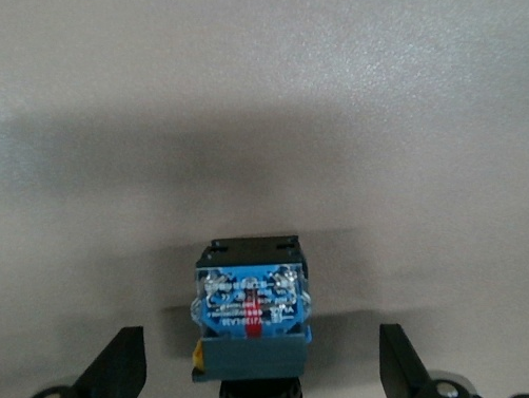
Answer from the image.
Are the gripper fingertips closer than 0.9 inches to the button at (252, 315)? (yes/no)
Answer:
no
